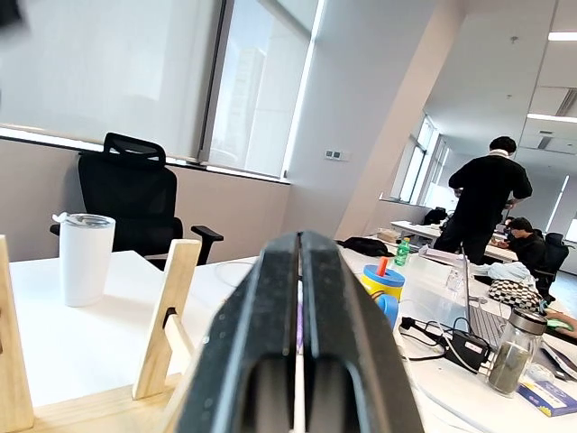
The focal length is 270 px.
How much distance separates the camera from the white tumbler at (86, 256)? approximately 51.3cm
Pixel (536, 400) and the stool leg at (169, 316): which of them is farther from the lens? pixel (536, 400)
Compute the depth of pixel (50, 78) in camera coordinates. approximately 126.3cm
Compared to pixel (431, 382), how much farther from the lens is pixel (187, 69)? approximately 116.7cm
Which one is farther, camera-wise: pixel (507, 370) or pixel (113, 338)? pixel (507, 370)
